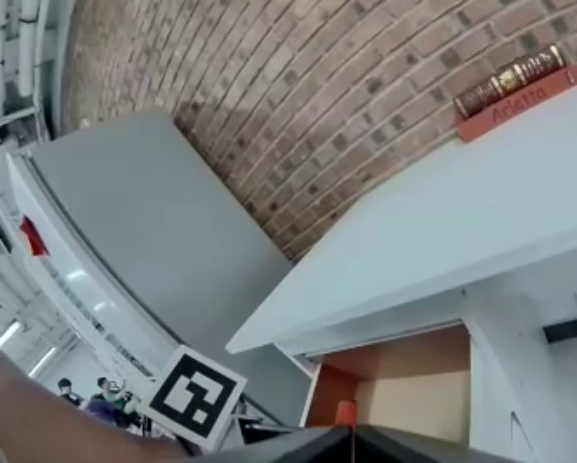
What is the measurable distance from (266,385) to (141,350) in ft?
1.415

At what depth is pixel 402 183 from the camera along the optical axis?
51.6cm

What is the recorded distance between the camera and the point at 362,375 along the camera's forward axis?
0.404 meters

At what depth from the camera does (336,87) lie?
70.3 centimetres

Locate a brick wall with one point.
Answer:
[364,0]

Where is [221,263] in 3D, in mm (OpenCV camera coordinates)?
(-218, 99, 865)

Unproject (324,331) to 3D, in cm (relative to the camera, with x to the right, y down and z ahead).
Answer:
(4.4, 13.2, 32.9)

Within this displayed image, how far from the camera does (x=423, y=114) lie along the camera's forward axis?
0.605 m

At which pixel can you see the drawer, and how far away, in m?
[419, 390], 0.315 m

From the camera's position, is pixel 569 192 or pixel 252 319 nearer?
pixel 569 192

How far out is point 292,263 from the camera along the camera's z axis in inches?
43.50

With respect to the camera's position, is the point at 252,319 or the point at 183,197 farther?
the point at 183,197

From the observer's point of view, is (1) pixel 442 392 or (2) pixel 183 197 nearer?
(1) pixel 442 392

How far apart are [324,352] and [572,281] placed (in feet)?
2.281

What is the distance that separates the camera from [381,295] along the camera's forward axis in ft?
0.556

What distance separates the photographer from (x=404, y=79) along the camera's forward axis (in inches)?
23.48

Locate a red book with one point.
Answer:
[518, 103]

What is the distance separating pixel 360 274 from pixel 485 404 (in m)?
0.185

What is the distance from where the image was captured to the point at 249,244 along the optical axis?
0.965 metres

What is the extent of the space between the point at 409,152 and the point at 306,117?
1.040 feet
